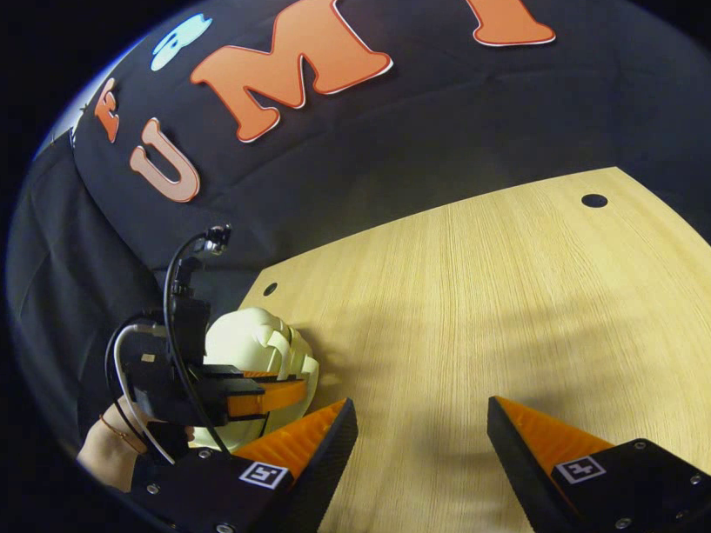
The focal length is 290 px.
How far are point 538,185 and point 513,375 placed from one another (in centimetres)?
48.9

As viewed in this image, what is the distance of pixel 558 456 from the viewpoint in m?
0.06

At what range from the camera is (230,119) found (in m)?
0.50

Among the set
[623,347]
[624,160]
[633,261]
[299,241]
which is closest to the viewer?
[623,347]

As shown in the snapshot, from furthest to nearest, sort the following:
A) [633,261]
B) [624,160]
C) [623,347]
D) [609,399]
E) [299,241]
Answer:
1. [299,241]
2. [624,160]
3. [633,261]
4. [623,347]
5. [609,399]

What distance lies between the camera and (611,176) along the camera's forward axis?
40.3 cm

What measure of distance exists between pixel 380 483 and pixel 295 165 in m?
0.68

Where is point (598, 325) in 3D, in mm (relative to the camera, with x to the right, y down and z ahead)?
(294, 78, 241)

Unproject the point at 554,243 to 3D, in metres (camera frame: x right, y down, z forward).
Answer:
(0.326, -0.050, 0.380)

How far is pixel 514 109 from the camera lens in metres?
0.40

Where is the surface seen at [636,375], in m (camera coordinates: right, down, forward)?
(0.300, 0.132, 0.165)

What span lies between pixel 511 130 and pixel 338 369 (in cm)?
60.3

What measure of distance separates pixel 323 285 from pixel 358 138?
0.38 meters

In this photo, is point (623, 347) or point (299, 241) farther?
point (299, 241)

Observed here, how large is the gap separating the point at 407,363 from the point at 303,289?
39.0 centimetres

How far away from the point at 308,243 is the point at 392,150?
39.8 centimetres

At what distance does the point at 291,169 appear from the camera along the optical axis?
1.988ft

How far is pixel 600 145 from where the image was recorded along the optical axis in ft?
1.25

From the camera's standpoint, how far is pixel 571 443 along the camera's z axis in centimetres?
6.6

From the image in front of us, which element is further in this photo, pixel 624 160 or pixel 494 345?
pixel 624 160

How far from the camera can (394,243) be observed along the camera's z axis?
2.066 ft

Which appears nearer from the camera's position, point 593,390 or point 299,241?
point 593,390

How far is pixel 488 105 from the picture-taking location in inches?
16.07
